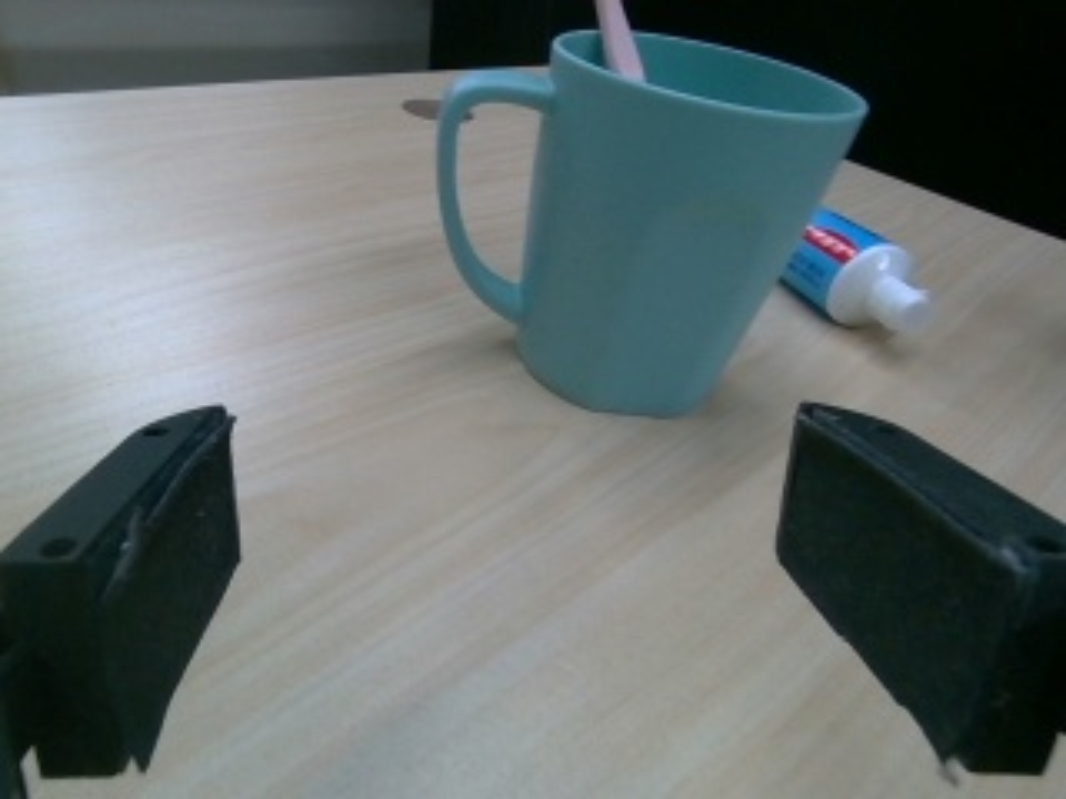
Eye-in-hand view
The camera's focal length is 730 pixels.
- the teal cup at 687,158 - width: 10.7 centimeters
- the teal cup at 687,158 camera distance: 17.7 centimeters
